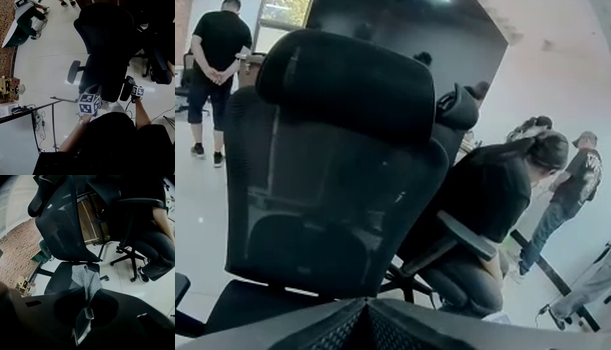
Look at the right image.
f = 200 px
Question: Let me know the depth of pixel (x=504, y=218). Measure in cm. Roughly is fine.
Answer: 71 centimeters

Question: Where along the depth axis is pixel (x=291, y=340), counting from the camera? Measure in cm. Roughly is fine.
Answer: 5 centimeters

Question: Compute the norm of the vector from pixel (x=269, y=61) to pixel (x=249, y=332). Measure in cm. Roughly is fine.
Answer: 27 centimeters

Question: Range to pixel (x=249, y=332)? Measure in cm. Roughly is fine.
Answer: 5 centimeters

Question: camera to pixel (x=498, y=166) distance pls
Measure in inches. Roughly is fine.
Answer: 28 inches

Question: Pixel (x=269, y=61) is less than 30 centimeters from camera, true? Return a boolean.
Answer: true

